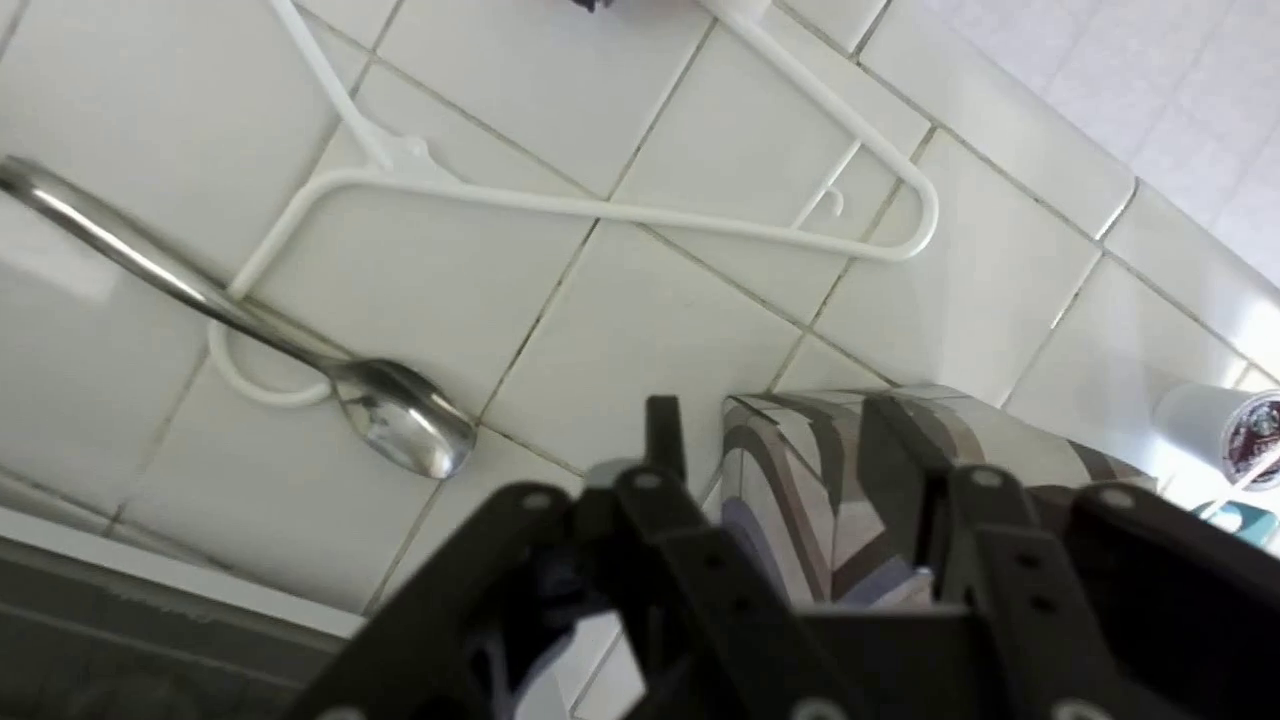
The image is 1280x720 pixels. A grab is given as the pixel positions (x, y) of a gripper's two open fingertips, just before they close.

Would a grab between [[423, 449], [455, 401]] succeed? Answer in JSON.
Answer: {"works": false, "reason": "too_narrow"}

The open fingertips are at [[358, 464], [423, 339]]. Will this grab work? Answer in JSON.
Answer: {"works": true}

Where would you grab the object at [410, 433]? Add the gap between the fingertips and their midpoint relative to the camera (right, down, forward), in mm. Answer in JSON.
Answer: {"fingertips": [[328, 454], [422, 324]], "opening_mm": 70, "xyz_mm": [-115, 12, 314]}

